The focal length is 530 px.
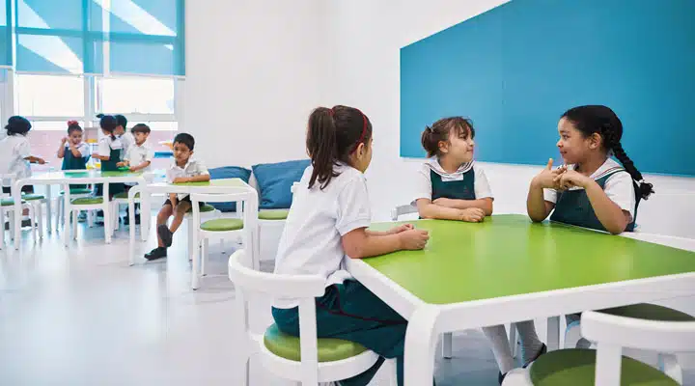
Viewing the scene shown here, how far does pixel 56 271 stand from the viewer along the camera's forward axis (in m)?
3.71

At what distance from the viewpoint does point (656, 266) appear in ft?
3.87

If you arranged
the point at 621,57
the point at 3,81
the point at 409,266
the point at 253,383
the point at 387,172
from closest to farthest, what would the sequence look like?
the point at 409,266, the point at 253,383, the point at 621,57, the point at 387,172, the point at 3,81

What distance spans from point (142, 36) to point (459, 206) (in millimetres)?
5512

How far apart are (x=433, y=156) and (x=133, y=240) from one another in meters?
2.66

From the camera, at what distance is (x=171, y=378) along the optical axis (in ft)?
6.61

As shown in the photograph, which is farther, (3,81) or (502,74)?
(3,81)

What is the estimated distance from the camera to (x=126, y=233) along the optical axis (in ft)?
17.6

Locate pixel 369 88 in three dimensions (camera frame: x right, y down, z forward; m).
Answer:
(0.22, -1.05, 5.29)

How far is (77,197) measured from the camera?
5.27 m

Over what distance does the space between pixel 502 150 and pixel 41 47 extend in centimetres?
561

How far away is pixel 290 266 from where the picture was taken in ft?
4.56

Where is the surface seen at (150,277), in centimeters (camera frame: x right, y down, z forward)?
(-134, 57, 358)

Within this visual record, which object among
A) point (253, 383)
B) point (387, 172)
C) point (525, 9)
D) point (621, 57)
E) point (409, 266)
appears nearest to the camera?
point (409, 266)

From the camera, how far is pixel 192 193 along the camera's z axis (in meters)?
3.29

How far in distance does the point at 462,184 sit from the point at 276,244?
294cm

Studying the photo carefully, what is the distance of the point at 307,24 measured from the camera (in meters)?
6.55

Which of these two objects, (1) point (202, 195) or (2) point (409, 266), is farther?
(1) point (202, 195)

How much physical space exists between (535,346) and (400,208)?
0.87m

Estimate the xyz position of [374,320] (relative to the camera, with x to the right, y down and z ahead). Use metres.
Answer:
(0.07, 0.32, 1.32)

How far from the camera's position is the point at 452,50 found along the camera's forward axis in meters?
3.73

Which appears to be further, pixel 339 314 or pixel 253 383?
pixel 253 383

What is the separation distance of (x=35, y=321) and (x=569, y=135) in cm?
264
